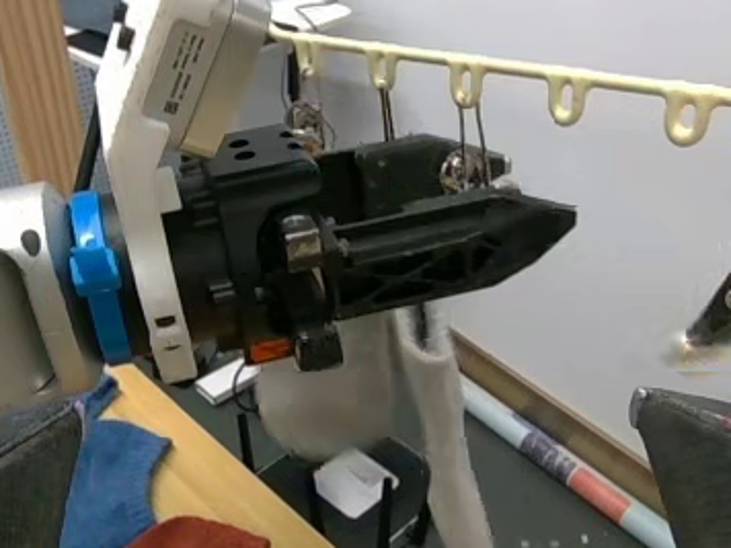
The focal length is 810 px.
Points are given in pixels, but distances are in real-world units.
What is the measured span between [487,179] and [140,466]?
26.5 cm

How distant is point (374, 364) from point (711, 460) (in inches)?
7.60

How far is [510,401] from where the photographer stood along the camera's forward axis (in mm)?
1355

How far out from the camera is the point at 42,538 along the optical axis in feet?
0.274

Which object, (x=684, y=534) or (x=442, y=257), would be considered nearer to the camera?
(x=684, y=534)

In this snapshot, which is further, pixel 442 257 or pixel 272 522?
pixel 272 522

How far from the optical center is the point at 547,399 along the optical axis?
128.9cm

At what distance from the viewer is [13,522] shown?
0.076m

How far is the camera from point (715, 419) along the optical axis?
0.091 meters

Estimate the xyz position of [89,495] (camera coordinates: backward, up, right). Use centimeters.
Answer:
(-40.7, -11.8, -14.7)

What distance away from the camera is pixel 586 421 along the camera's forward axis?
1.241 m

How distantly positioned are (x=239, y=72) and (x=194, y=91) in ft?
0.039

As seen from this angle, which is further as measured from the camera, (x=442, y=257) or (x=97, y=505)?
(x=97, y=505)

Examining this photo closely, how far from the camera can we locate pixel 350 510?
3.532ft

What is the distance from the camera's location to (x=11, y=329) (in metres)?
0.206

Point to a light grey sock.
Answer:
[430,411]

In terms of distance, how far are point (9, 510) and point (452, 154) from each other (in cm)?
20.9

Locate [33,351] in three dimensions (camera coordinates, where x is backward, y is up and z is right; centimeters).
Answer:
(-21.3, -2.1, -9.2)
